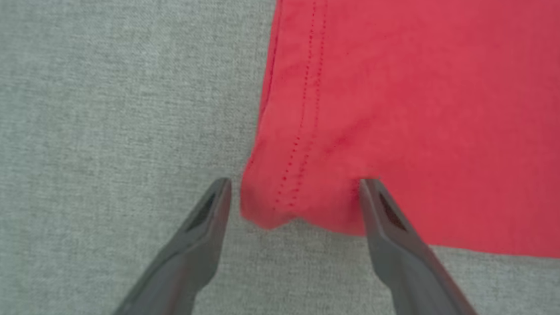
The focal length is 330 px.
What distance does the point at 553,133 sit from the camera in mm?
119

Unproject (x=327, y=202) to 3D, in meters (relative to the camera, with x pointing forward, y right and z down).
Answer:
(0.113, 0.016, 0.016)

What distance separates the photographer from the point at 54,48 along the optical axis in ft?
0.41

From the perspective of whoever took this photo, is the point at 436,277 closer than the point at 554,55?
Yes

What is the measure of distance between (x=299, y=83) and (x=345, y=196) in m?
0.04

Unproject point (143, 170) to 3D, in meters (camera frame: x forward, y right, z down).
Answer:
(0.120, -0.049, 0.005)

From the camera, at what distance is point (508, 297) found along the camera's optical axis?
0.12 m

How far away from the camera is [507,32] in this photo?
0.12 meters

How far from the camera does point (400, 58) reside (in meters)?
0.12

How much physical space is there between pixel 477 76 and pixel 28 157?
172mm

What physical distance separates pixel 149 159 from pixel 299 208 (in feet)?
0.19

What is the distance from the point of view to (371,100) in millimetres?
120

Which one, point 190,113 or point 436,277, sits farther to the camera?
point 190,113

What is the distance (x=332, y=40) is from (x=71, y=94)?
0.330ft

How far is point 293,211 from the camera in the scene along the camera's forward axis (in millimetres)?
112

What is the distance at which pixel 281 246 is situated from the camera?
0.12 meters

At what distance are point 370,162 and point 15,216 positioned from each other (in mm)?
130

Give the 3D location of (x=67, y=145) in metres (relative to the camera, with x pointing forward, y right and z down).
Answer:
(0.121, -0.078, -0.004)

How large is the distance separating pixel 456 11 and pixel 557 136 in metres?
0.06

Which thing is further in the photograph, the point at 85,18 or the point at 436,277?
the point at 85,18

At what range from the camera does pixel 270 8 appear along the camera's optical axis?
12.8cm
